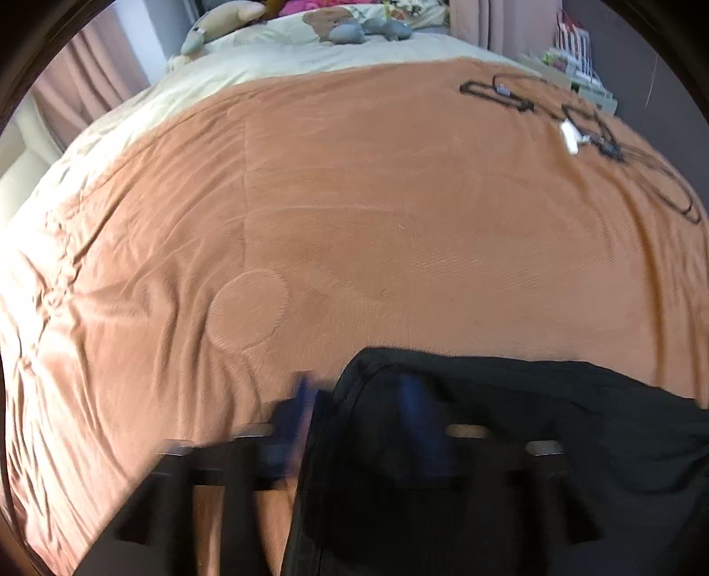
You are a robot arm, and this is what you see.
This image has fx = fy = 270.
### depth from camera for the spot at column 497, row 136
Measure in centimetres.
About 20.0 centimetres

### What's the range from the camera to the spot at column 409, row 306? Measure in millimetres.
About 138 millimetres

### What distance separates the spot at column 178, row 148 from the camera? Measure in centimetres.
About 27.3 centimetres

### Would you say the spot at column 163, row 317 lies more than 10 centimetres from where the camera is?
Yes

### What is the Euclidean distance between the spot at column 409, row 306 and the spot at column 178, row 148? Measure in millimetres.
About 378 millimetres

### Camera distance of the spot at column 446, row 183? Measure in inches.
About 6.8 inches

